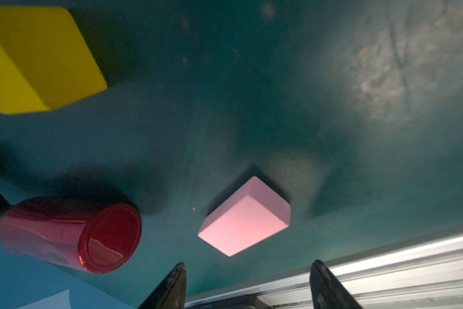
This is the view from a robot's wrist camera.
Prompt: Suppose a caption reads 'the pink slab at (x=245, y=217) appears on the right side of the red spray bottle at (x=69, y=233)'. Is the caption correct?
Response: yes

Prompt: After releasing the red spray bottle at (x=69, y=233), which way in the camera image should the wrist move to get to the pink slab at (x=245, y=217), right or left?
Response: right

